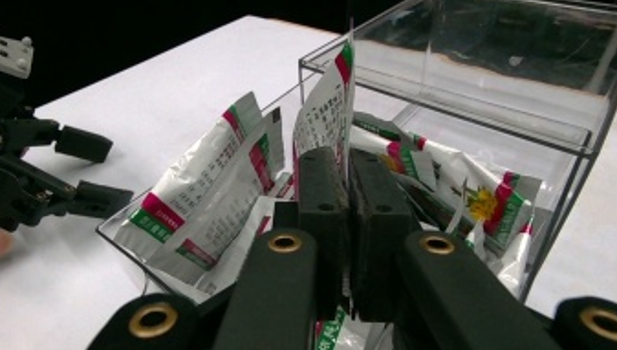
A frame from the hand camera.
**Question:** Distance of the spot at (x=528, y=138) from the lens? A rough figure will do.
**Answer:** 17 cm

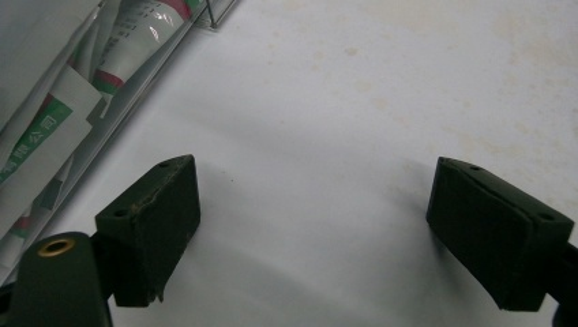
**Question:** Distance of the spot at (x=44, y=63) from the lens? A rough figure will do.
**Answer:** 8 cm

